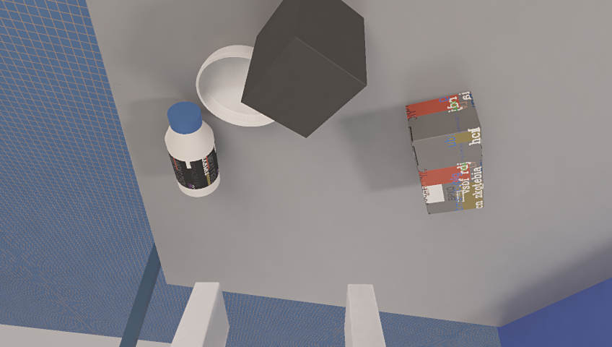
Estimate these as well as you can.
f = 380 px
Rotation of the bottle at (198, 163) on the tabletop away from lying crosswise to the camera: 85 deg
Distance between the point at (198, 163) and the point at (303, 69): 7 inches
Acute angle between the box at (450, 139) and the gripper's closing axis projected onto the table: 70 deg
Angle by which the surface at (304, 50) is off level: 0 deg
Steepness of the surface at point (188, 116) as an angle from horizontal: 90 deg
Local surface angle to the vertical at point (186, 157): 85 deg
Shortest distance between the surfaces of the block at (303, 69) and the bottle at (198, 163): 3 inches
